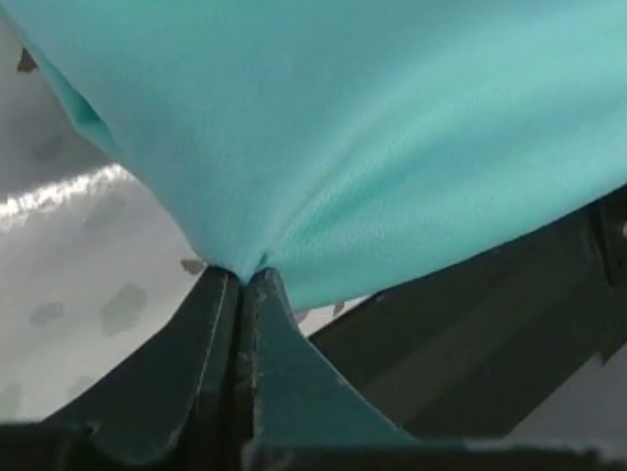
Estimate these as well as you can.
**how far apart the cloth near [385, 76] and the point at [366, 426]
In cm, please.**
13.2 centimetres

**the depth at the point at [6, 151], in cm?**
22.1 centimetres

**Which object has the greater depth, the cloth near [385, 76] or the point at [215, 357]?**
the cloth near [385, 76]

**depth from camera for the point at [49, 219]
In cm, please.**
23.4 centimetres

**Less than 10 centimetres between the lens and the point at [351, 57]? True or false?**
false

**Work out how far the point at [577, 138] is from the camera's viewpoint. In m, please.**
0.185 metres

